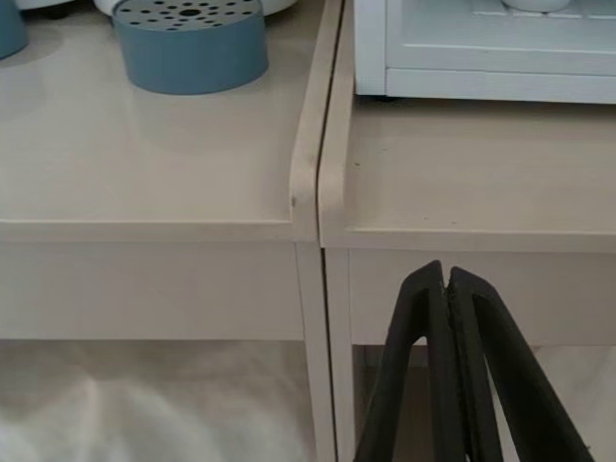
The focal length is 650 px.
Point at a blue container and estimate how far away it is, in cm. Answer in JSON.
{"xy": [187, 26], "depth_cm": 48.7}
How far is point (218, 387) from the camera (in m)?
0.672
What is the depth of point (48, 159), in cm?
42.6
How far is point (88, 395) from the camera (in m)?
0.640
